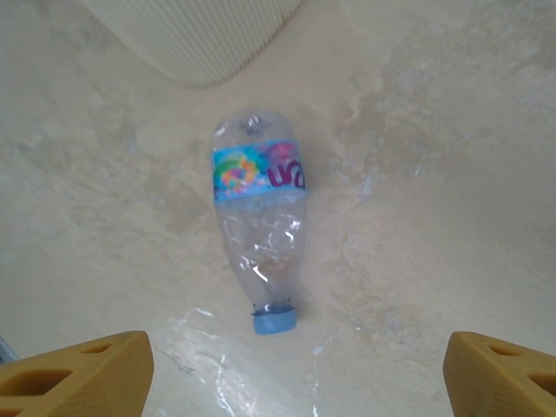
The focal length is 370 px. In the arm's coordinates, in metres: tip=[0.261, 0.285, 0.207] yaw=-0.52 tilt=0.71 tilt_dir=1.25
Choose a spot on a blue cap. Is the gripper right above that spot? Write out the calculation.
Blue cap: pixel (274, 321)
Where the gripper would land: (342, 316)
Gap right in the picture ≈ -0.046 m
Gap up in the picture ≈ -0.003 m
Picture right, in the arm's axes = (cos(yaw), sin(yaw)) = (cos(-0.52), sin(-0.52)) = (0.868, -0.497)
Picture up, in the arm's axes = (-sin(yaw), cos(yaw)) = (0.497, 0.868)
Move = gap right × picture right + gap up × picture up = -0.046 × (0.868, -0.497) + (-0.003) × (0.497, 0.868) = (-0.041, 0.020) m
New position = tip + move = (0.261, 0.285) + (-0.041, 0.020) = (0.220, 0.305) m
Distance to move = √((-0.041)² + 0.020²) = 0.046 m
Lined up (within 0.02 m)? 0.046 ≥ 0.02, so no
